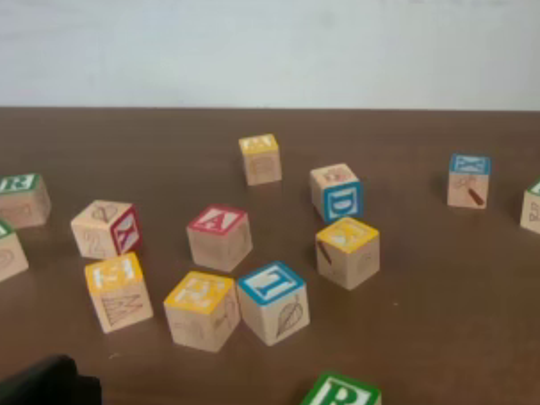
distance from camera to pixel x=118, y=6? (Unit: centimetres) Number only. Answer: 62.9
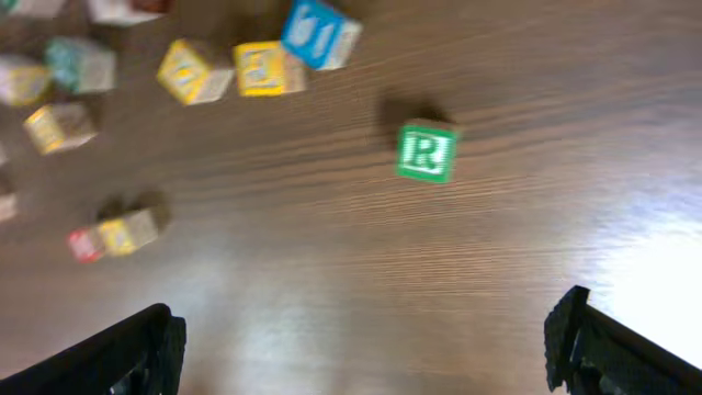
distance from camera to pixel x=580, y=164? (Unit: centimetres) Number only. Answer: 20.9
